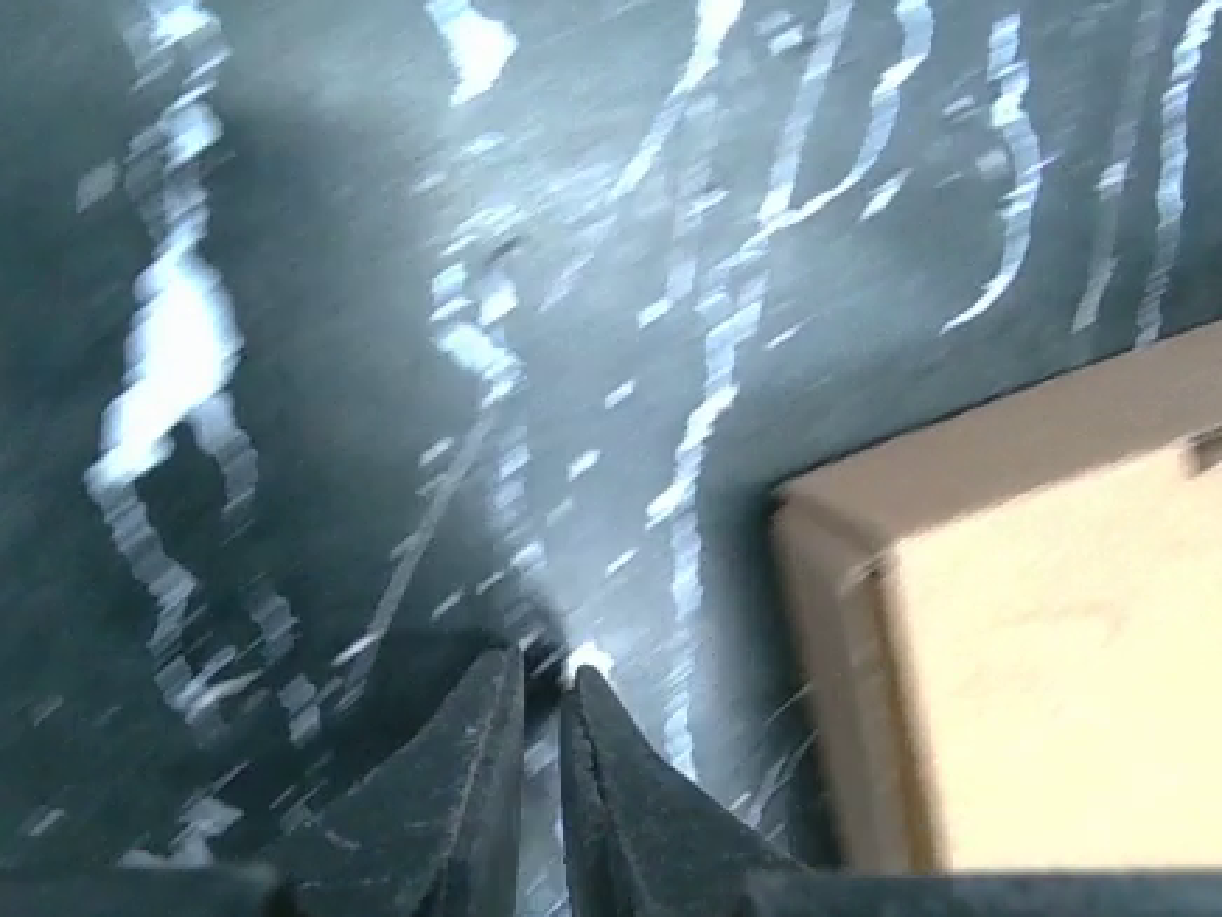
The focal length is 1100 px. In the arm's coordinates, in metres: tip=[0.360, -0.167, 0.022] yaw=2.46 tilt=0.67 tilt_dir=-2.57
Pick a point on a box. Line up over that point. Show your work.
Box: at (1128, 615)
Where the gripper would land: (530, 672)
Offset right in the image ≈ 0.074 m
Offset up in the image ≈ 0.011 m
Image right, in the arm's axes = (cos(yaw), sin(yaw)) = (cos(2.46), sin(2.46)) = (-0.777, 0.630)
Image up, in the arm's axes = (-sin(yaw), cos(yaw)) = (-0.630, -0.777)
Move = offset right · image right + offset up · image up = 0.074 · (-0.777, 0.630) + 0.011 · (-0.630, -0.777) = (-0.064, 0.038) m
Target = tip + move = (0.360, -0.167) + (-0.064, 0.038) = (0.296, -0.129) m
Length of the move = √((-0.064)² + 0.038²) = 0.074 m
Lined up before moving (within 0.02 m)? 0.074 ≥ 0.02, so no
